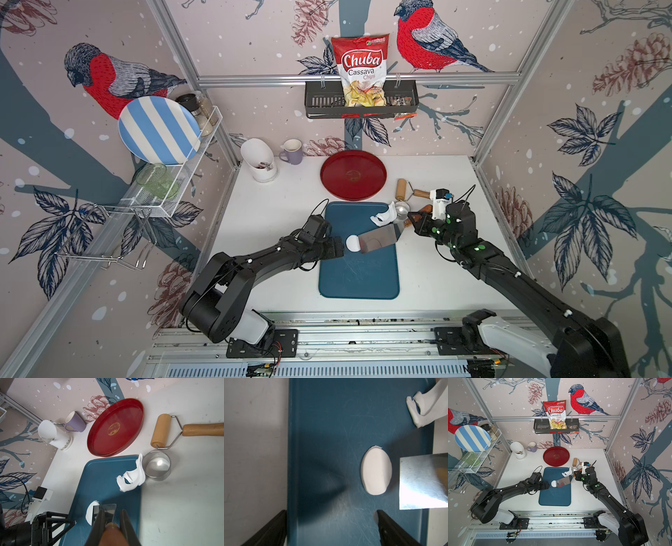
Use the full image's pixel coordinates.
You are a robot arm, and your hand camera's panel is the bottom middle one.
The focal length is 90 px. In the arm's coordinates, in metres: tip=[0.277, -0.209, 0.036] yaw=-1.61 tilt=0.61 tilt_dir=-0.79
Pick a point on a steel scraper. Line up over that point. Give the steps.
Steel scraper: at (433, 479)
Going straight down, the gripper lands at: (326, 505)
Error right in the image ≈ 0.123 m
Error up in the image ≈ 0.026 m
Image right, in the arm's axes = (cos(yaw), sin(yaw)) = (cos(-1.61), sin(-1.61)) = (-0.039, -0.999)
Image up, in the arm's axes = (-sin(yaw), cos(yaw)) = (0.999, -0.039)
Move = error right * image right + error up * image up = 0.123 * (-0.039, -0.999) + 0.026 * (0.999, -0.039) = (0.021, -0.124) m
Goal = tip + move = (0.277, -0.209) + (0.021, -0.124) = (0.298, -0.333) m
Length of the move = sqrt(0.021^2 + (-0.124)^2) = 0.126 m
Lined up before moving (within 0.02 m)? 0.126 >= 0.02, so no
